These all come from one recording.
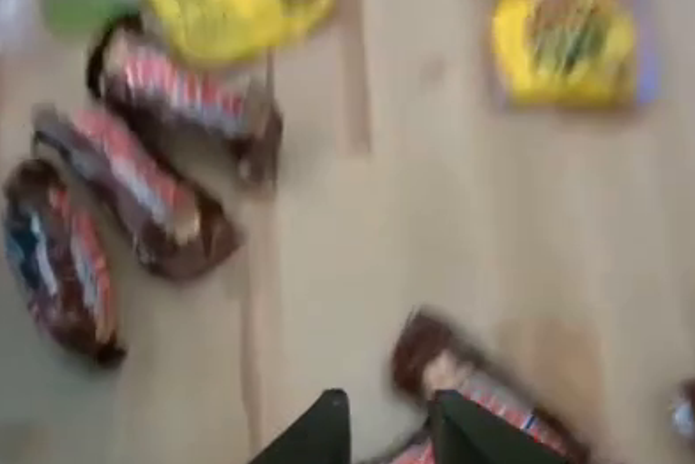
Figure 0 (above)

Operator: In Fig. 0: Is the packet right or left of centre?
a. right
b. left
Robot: b. left
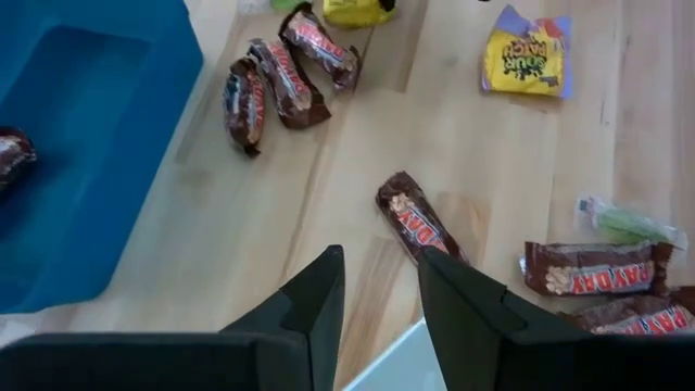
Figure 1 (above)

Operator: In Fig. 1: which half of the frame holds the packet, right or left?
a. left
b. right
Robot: b. right
